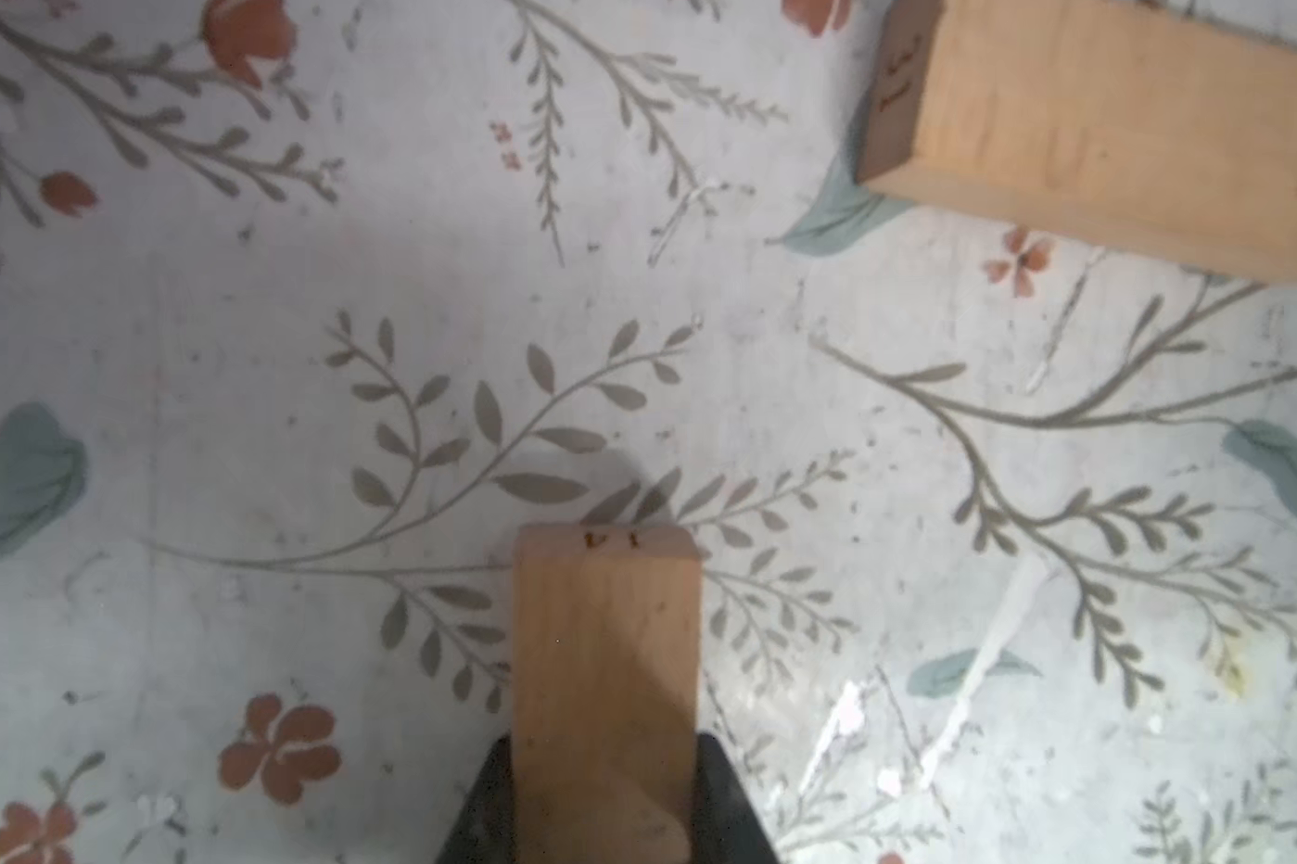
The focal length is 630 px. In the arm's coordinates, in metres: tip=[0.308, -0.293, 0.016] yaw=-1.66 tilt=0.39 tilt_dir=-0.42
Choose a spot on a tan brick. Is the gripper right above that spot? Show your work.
Tan brick: at (608, 631)
Going straight down, the gripper lands at: (597, 779)
Gap right in the image ≈ 0.000 m
Gap up in the image ≈ 0.026 m
Image right, in the arm's axes = (cos(yaw), sin(yaw)) = (cos(-1.66), sin(-1.66)) = (-0.089, -0.996)
Image up, in the arm's axes = (-sin(yaw), cos(yaw)) = (0.996, -0.089)
Move = gap right × image right + gap up × image up = 0.000 × (-0.089, -0.996) + 0.026 × (0.996, -0.089) = (0.026, -0.002) m
Goal = tip + move = (0.308, -0.293) + (0.026, -0.002) = (0.334, -0.295) m
Distance to move = √(0.026² + (-0.002)²) = 0.026 m
Lined up (within 0.02 m)? 0.026 ≥ 0.02, so no
